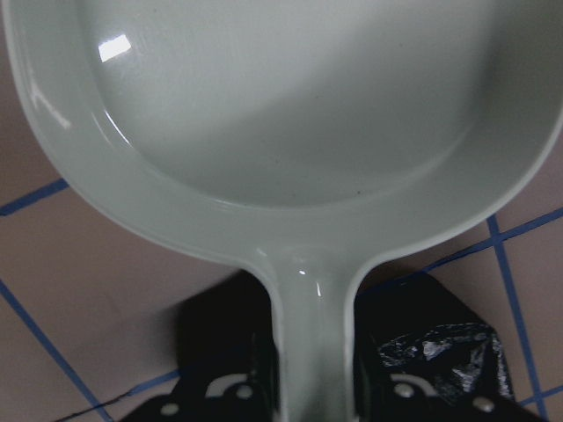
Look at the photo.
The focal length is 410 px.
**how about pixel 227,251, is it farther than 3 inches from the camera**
Yes

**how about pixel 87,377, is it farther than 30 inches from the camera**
No

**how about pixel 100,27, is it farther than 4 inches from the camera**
Yes

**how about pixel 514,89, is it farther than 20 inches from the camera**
No

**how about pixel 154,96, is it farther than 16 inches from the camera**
No

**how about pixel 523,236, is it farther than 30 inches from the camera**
No

